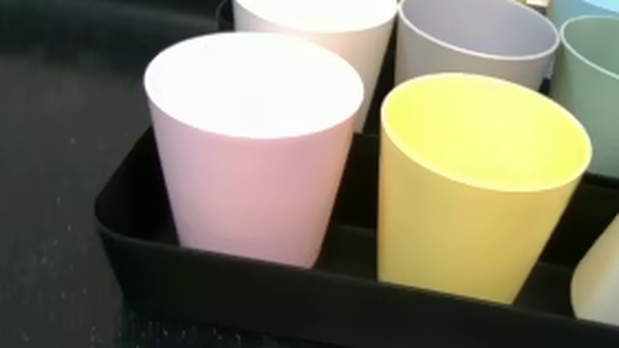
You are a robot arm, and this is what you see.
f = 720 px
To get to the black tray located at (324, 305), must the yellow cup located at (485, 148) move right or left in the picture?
left
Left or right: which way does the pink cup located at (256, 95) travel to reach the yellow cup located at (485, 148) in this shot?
right
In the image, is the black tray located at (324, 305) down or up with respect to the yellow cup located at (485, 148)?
down
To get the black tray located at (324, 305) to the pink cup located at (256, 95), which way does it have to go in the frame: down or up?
up
